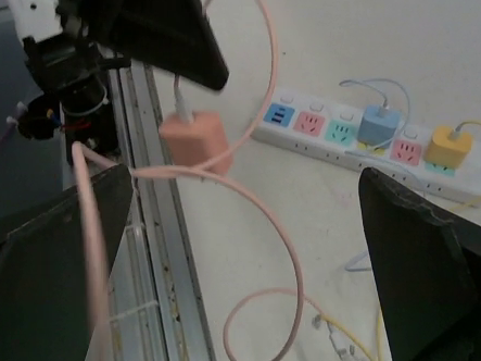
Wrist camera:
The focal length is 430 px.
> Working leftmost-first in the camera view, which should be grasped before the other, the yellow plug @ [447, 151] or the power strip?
the power strip
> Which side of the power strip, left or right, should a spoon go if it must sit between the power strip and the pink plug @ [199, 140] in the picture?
left
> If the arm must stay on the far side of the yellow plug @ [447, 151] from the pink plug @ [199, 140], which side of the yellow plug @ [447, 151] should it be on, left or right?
right
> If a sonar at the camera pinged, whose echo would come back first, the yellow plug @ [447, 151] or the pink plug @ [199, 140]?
the pink plug
